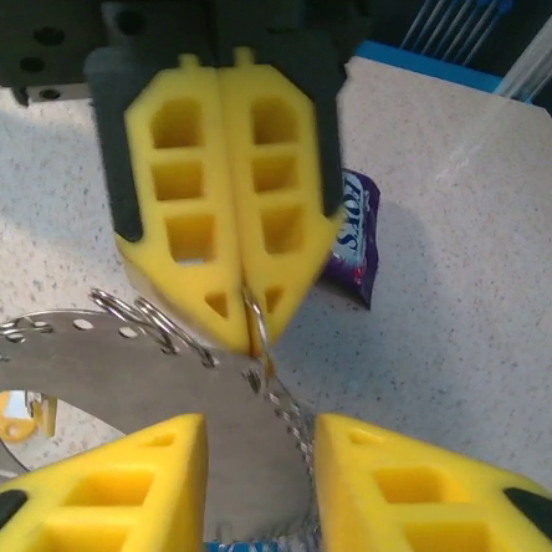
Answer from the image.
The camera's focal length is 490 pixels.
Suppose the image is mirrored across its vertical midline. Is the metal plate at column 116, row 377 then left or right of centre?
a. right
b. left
a

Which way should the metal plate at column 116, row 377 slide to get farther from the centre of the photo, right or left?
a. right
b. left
b

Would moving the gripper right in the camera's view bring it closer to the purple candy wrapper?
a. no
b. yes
b

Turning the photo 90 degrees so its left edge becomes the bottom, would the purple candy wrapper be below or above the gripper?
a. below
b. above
b

